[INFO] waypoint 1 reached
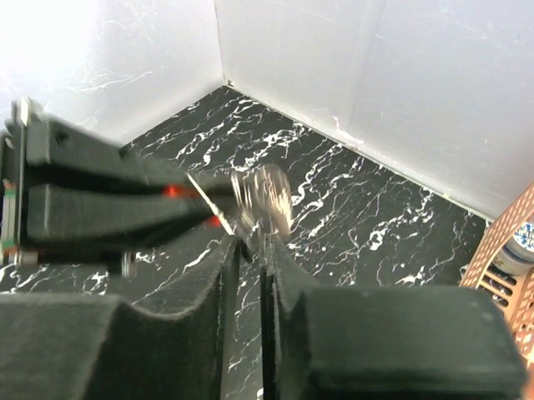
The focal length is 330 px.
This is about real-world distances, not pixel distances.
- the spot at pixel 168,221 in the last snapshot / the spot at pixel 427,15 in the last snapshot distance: 554 millimetres.
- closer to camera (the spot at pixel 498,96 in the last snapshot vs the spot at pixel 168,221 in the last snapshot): The spot at pixel 168,221 in the last snapshot.
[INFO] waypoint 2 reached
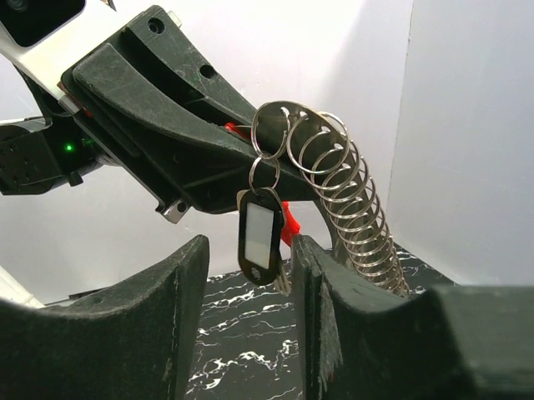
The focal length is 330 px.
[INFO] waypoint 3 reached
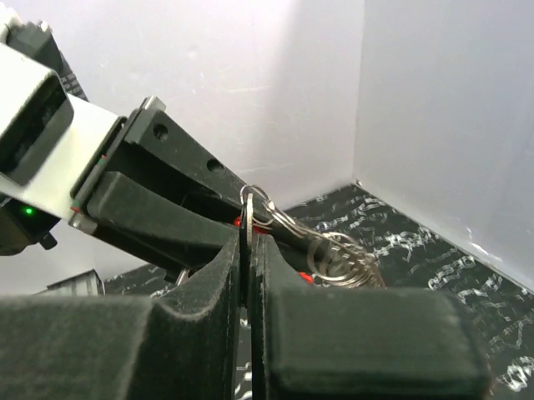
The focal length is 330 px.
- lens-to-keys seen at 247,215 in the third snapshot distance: 136 millimetres.
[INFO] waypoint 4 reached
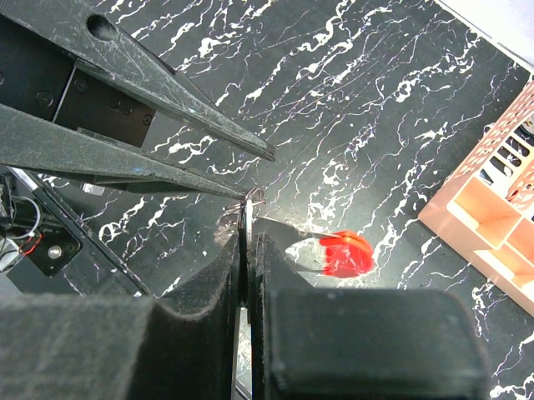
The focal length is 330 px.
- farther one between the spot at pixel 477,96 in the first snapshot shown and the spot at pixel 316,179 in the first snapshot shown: The spot at pixel 316,179 in the first snapshot shown.
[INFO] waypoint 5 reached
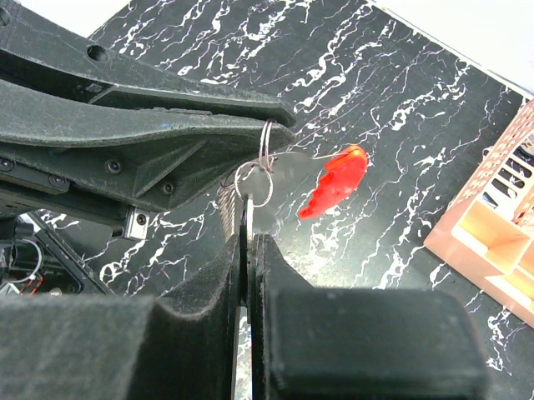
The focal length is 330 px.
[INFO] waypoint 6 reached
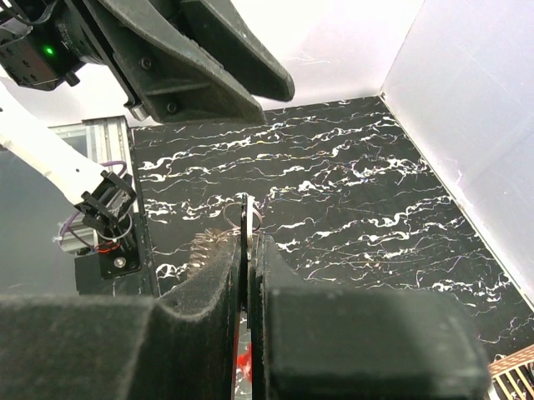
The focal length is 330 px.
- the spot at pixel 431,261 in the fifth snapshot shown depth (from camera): 495 millimetres.
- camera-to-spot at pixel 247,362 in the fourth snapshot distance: 474 millimetres.
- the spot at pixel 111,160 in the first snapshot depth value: 171 millimetres.
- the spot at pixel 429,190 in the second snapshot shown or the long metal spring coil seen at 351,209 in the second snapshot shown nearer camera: The long metal spring coil seen at 351,209 in the second snapshot shown.
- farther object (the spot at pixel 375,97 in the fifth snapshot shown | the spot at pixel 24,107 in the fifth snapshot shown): The spot at pixel 375,97 in the fifth snapshot shown.
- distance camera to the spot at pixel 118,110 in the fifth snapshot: 125 millimetres.
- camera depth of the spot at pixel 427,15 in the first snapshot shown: 523 millimetres.
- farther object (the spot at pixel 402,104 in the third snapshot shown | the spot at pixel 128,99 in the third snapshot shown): The spot at pixel 402,104 in the third snapshot shown.
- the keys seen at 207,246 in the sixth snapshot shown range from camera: 646 millimetres.
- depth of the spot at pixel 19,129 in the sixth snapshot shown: 445 millimetres.
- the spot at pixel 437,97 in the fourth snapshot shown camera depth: 553 millimetres.
